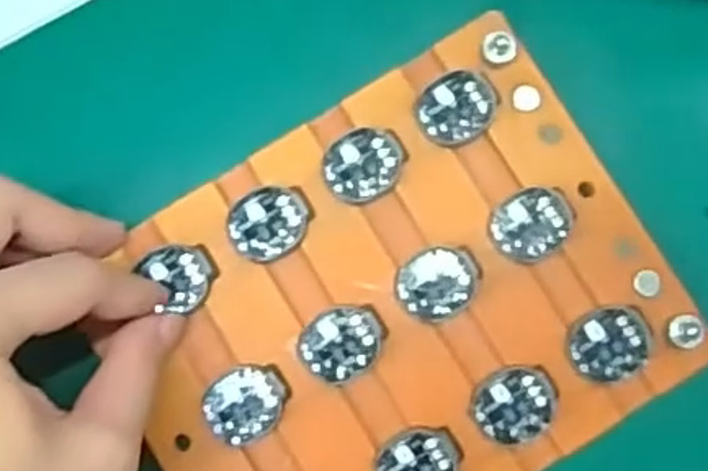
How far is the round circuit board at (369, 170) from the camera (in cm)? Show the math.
Opposite edges: (321, 163), (404, 163)
Physical size ≈ 3.0 cm
Size in pixels = 404 − 321 = 83 px
Focal length ≈ 920 px
Distance = focal length × physical size / size in pixels = 920 × 3.0 / 83 = 33.3 cm
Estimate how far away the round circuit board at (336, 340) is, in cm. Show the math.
Opposite edges: (298, 344), (382, 344)
Physical size ≈ 3.0 cm
Size in pixels = 382 − 298 = 84 px
Distance = focal length × physical size / size in pixels = 920 × 3.0 / 84 = 32.9 cm
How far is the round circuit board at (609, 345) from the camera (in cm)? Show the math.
Opposite edges: (567, 344), (651, 343)
Physical size ≈ 2.9 cm
Size in pixels = √((651 − 567)² + (344 − 343)²) = 84 px
Distance = focal length × physical size / size in pixels = 920 × 2.9 / 84 = 31.8 cm
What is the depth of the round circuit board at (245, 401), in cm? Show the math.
Opposite edges: (202, 399), (288, 398)
Physical size ≈ 3.0 cm
Size in pixels = √((288 − 202)² + (399 − 398)²) = 86 px
Distance = focal length × physical size / size in pixels = 920 × 3.0 / 86 = 32.1 cm
